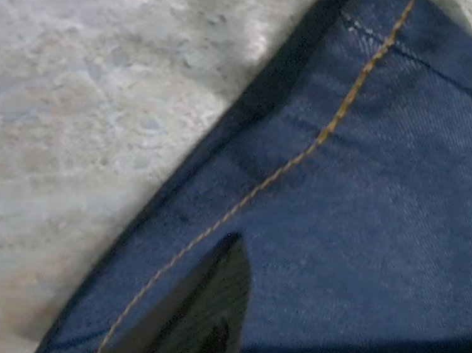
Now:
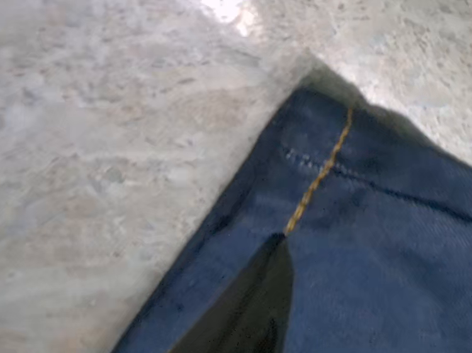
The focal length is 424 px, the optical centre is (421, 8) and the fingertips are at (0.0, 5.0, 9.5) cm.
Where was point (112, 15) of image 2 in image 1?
out of view
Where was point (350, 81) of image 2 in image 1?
out of view
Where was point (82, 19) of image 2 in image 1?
out of view
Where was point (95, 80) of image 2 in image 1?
out of view
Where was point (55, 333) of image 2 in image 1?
[3, 268]
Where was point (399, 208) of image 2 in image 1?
[445, 93]
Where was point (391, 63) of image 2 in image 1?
out of view
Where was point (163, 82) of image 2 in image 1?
out of view
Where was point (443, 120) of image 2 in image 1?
out of view
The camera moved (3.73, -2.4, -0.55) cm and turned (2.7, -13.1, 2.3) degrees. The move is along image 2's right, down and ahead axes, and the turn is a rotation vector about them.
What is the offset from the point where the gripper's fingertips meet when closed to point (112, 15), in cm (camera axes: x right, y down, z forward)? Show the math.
Match in image 1: out of view, so can't triangulate
Depth by eye ≈ 9.2 cm
Right of the camera = (x − centre x) × depth / focal length = (112 − 421) × 9.2 / 424 = -6.7 cm
Down from the camera = (y − centre y) × depth / focal length = (15 − 8) × 9.2 / 424 = 0.2 cm
Offset = (right, down, depth) − fingertips = (-6.7, 0.2, 9.2) − (0.0, 5.0, 9.5) = (-6.7, -4.8, -0.3) cm
Between the fingers? no
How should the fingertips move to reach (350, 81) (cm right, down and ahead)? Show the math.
Match in image 1: out of view, so can't triangulate
Depth by eye ≈ 10.4 cm
Right of the camera = (x − centre x) × depth / focal length = (350 − 421) × 10.4 / 424 = -1.7 cm
Down from the camera = (y − centre y) × depth / focal length = (81 − 8) × 10.4 / 424 = 1.8 cm
Offset = (right, down, depth) − fingertips = (-1.7, 1.8, 10.4) − (0.0, 5.0, 9.5) = (-1.7, -3.2, 0.9) cm
Between the fingers? no
